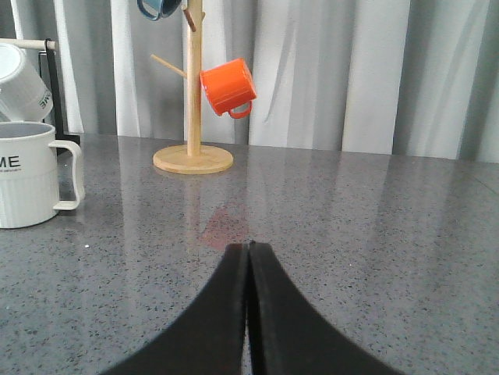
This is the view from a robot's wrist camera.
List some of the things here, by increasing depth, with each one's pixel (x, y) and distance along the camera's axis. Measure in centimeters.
1. white mug: [29, 188], 39.8 cm
2. white mug: [24, 95], 55.6 cm
3. orange mug: [228, 86], 57.6 cm
4. black metal rack: [49, 53], 60.4 cm
5. wooden mug tree: [192, 157], 64.0 cm
6. white curtain: [412, 77], 71.4 cm

